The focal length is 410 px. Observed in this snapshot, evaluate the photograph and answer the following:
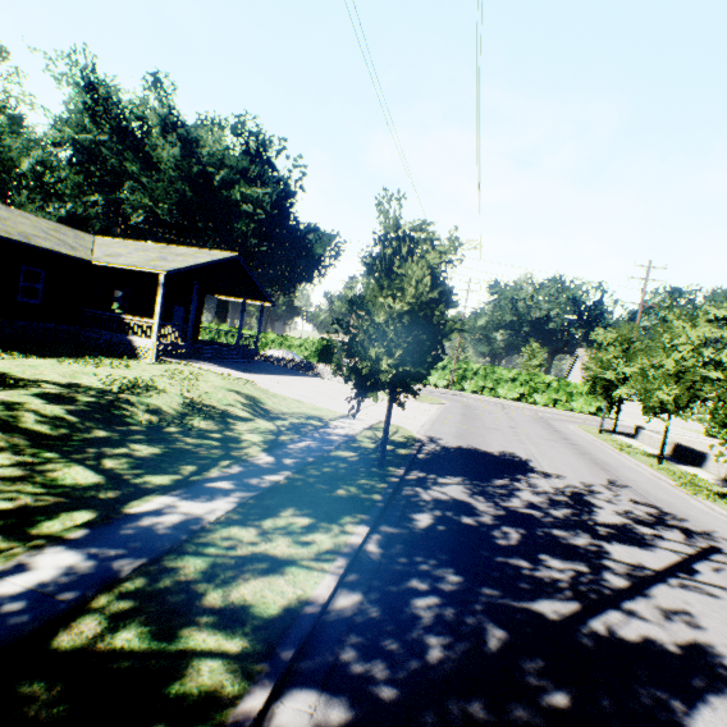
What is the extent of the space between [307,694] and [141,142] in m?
77.2

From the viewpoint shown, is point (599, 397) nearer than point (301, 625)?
No

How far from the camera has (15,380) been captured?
415 inches

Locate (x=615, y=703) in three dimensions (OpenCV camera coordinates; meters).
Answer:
(2.45, 3.31, 3.87)

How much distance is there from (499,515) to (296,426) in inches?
294

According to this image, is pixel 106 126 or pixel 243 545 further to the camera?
pixel 106 126

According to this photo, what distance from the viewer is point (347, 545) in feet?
19.4

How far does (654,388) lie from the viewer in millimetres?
17959

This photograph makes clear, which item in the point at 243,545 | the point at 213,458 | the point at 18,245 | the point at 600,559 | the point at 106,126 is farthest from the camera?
the point at 106,126

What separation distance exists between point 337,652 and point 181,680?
1455mm

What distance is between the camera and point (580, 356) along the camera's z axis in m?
54.4

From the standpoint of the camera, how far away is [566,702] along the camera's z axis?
3.79 meters

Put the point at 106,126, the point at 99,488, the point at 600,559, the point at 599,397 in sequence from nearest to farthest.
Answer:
the point at 99,488 < the point at 600,559 < the point at 599,397 < the point at 106,126

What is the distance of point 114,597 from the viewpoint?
4.05 metres

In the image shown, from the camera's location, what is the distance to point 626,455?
1917cm

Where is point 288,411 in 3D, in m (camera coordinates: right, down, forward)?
(-3.01, 1.97, 16.43)

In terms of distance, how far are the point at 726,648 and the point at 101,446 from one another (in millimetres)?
10719

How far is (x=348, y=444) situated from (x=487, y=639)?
7.84 m

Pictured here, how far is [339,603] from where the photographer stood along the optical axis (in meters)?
4.74

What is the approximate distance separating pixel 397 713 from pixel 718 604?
5.95m

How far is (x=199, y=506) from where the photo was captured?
6425 millimetres

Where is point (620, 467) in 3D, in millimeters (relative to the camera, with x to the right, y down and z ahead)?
(10275, 4212, 16276)

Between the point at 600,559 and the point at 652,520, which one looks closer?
the point at 600,559
